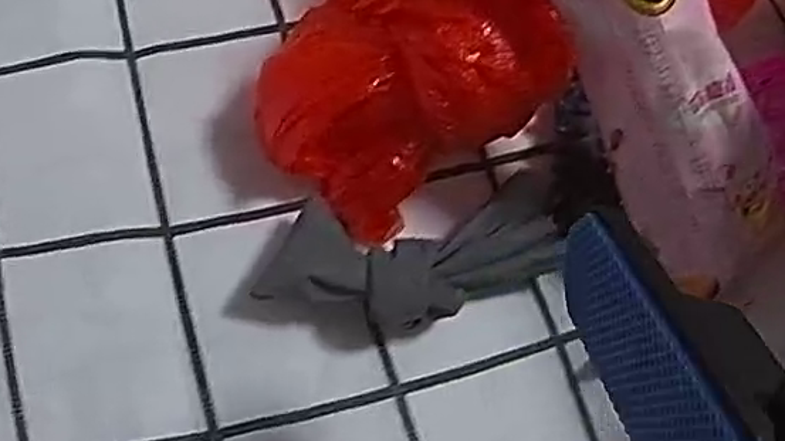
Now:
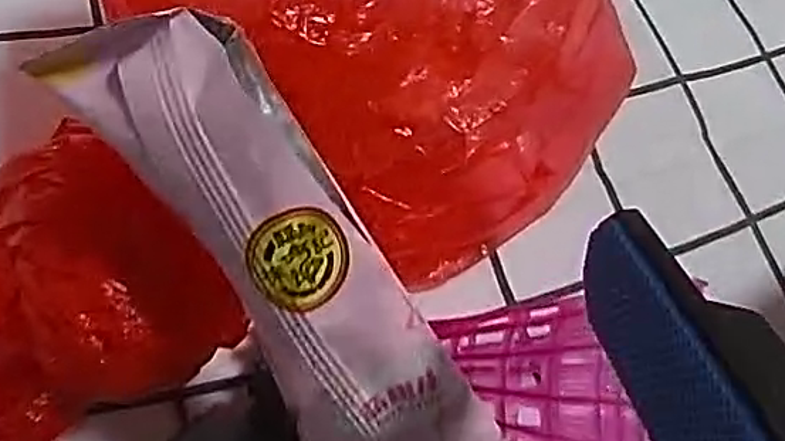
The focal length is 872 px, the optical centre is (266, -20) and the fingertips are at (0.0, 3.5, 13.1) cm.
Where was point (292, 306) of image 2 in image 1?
[648, 11]
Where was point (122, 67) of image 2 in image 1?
out of view
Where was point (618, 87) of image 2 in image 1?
out of view
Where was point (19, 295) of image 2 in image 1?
[398, 49]
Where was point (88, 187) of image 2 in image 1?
out of view
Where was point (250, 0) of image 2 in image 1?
out of view
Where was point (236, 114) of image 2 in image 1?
out of view
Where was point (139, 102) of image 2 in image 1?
out of view
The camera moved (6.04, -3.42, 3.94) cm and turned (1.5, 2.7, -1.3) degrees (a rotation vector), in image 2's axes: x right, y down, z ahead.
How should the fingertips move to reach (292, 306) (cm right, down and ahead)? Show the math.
Match in image 1: (648, 11)
Lens distortion: too large to triangulate
Depth by eye: about 11.6 cm
Right of the camera: about 0.4 cm
Down from the camera: about 4.6 cm
Offset = (right, down, depth) - fingertips = (0.4, 4.6, 11.6) - (0.0, 3.5, 13.1) = (0.4, 1.1, -1.5) cm
Between the fingers? yes
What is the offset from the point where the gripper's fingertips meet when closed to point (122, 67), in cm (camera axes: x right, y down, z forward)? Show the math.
Match in image 1: out of view, so can't triangulate
Depth by eye: about 12.3 cm
Right of the camera = (x - centre x) * depth / focal length = (122 - 266) * 12.3 / 872 = -2.0 cm
Down from the camera = (y - centre y) * depth / focal length = (67 - (-20)) * 12.3 / 872 = 1.2 cm
Offset = (right, down, depth) - fingertips = (-2.0, 1.2, 12.3) - (0.0, 3.5, 13.1) = (-2.0, -2.3, -0.8) cm
Between the fingers? no
